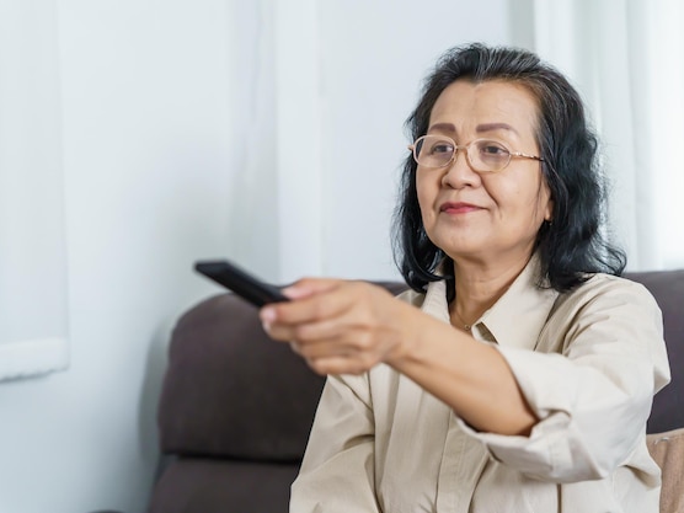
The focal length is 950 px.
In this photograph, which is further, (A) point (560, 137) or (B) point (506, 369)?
(A) point (560, 137)

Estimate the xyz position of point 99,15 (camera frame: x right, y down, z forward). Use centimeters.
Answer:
(-52, -52, 205)

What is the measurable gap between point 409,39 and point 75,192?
83 centimetres

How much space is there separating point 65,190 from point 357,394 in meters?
0.87

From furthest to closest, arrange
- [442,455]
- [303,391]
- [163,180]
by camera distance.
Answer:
[163,180], [303,391], [442,455]

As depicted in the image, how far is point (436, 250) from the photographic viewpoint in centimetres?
158

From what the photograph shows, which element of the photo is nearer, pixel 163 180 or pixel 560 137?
pixel 560 137

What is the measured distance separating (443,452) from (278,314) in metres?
0.54

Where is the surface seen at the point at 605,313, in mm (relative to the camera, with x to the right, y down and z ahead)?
(318, 68, 1150)

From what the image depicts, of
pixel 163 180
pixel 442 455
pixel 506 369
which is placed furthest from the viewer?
pixel 163 180

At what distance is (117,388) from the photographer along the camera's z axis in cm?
213

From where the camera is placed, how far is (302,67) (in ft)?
7.47

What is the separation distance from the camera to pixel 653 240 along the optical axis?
71.9 inches

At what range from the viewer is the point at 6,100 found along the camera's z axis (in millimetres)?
1734

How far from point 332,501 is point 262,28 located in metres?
1.35

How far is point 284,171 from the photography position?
2285mm

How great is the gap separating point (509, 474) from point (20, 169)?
3.50ft

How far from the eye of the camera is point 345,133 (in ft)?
7.50

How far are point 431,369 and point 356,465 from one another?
480 mm

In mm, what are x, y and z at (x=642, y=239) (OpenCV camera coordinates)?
(580, -33, 1838)

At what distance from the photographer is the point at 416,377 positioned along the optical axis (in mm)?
932

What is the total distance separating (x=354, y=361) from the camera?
2.83ft

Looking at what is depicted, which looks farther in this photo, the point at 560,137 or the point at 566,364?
the point at 560,137
